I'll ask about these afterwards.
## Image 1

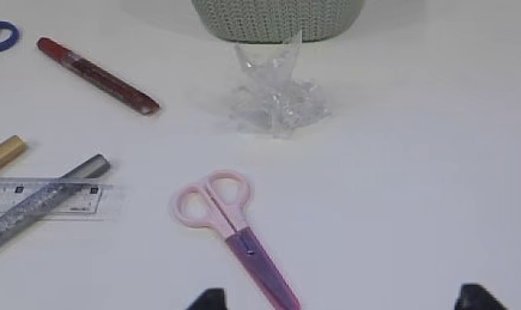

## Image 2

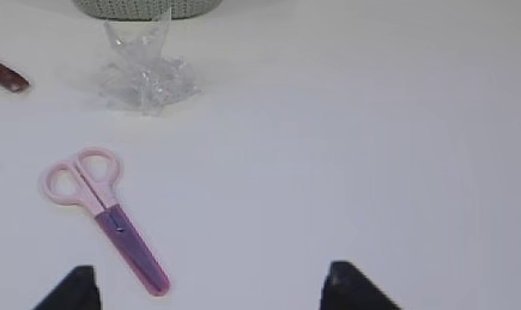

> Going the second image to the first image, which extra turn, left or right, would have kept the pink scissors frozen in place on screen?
Right.
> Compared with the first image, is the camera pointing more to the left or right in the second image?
Right.
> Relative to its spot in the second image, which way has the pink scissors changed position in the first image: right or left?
Right.
